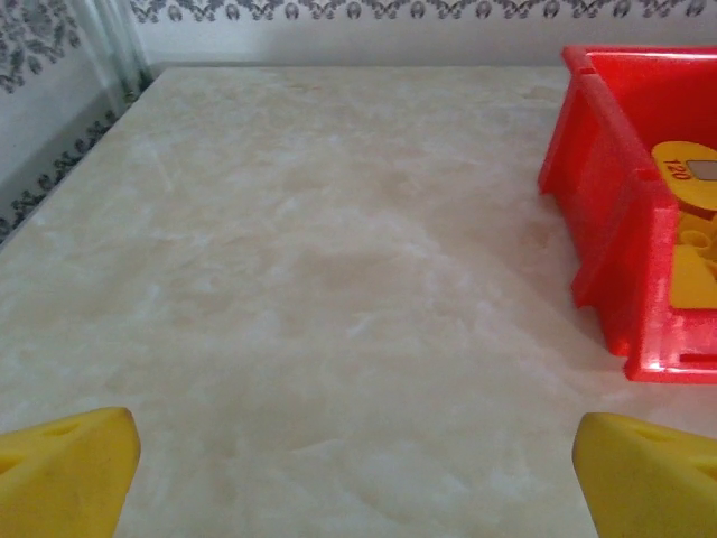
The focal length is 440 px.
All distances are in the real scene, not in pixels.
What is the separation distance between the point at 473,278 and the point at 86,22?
0.435 meters

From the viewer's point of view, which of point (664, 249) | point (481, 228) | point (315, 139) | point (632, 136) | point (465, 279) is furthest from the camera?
point (315, 139)

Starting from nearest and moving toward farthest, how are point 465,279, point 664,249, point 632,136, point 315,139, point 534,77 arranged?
point 664,249 → point 632,136 → point 465,279 → point 315,139 → point 534,77

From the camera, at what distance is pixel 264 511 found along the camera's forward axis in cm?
16.4

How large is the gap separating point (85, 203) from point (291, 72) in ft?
0.755

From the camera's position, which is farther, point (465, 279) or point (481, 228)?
point (481, 228)

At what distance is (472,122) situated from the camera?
34.6 centimetres

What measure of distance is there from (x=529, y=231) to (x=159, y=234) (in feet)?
0.740

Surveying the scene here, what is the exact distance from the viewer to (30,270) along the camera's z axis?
0.259 m

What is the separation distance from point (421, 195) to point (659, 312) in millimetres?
158

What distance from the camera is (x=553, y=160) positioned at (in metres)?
0.264

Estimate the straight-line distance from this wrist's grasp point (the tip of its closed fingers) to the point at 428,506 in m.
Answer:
0.091

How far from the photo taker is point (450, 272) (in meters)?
0.241

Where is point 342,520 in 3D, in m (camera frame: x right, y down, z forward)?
(-0.003, 0.091, 0.161)

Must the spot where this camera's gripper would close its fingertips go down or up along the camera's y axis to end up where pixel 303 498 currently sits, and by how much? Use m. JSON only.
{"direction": "down", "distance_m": 0.052}

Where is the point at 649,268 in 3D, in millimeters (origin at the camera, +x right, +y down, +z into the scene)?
(111, -2, 163)

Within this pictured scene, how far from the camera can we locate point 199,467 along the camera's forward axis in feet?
0.580

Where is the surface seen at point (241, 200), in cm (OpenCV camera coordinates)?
(-7.3, -4.8, 29.4)

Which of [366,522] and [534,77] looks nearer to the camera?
[366,522]

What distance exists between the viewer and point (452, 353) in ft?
0.678

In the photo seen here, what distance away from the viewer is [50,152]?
1.288 feet

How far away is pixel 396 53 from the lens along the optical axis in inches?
17.11

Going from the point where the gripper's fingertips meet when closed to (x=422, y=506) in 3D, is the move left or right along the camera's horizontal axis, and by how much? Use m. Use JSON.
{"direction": "right", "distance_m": 0.026}

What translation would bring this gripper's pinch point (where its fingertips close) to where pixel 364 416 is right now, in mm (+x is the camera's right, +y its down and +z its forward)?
(5, 27, 94)

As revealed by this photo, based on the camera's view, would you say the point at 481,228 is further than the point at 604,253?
Yes

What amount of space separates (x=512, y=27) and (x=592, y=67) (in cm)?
21.7

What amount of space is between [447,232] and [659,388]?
0.130m
